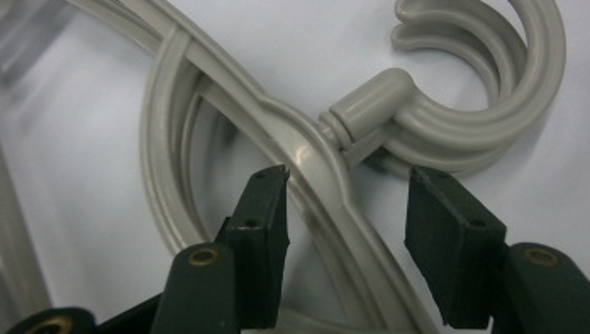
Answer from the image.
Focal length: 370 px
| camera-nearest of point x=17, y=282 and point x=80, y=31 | Point x=17, y=282. |
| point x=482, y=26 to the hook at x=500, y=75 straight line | 0.7 inches. |
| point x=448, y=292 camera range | 2.9 inches. |
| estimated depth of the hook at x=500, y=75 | 5.0 inches. |
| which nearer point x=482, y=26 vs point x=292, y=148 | Point x=292, y=148. |
